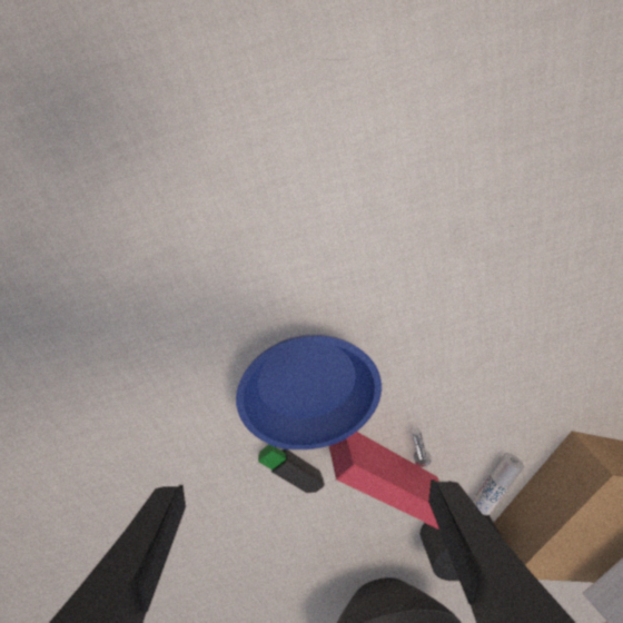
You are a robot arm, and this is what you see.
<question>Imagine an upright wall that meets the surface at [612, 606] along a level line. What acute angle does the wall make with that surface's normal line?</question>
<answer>70 degrees</answer>
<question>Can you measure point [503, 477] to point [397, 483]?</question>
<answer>9.3cm</answer>
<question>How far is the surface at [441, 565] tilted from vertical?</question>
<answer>90 degrees</answer>
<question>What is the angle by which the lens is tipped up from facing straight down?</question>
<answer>31 degrees</answer>
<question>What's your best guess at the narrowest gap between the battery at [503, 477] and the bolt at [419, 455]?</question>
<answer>5.6cm</answer>
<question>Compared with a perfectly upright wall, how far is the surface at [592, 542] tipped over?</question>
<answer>90 degrees</answer>
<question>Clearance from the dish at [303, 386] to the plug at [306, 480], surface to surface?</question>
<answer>1.3cm</answer>
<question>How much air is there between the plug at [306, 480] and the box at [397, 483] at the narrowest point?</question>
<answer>2.2cm</answer>
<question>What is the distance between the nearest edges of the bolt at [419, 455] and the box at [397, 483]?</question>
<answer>0.4cm</answer>
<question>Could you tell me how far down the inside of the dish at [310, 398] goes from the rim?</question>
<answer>1.3cm</answer>
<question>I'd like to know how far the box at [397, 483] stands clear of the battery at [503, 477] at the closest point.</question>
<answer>3.7cm</answer>
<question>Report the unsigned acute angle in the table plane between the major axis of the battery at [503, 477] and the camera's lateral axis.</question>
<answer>74 degrees</answer>
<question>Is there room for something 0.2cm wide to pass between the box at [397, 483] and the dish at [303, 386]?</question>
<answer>yes</answer>
